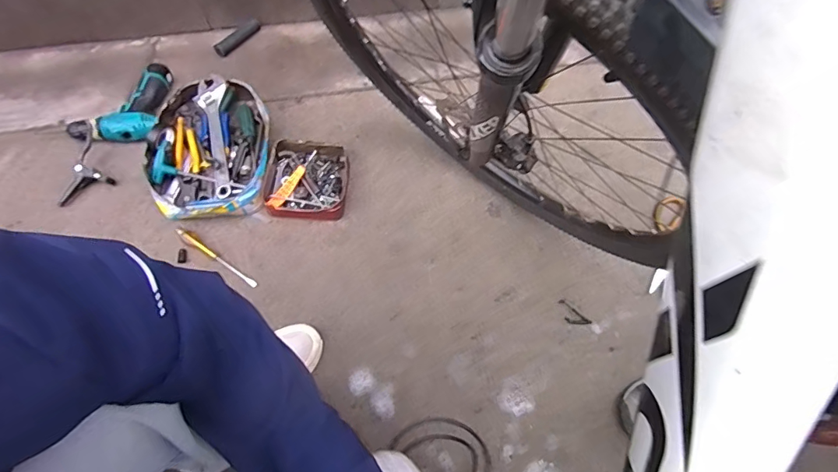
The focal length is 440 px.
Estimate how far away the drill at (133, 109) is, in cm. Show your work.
Endpoints: (73, 138), (168, 68)
Physical span ≈ 25.6 cm
Span in the image = √((168 - 73)² + (138 - 68)²) = 118 px
Distance = focal length × physical span / span in the image = 440 × 25.6 / 118 = 95.5 cm
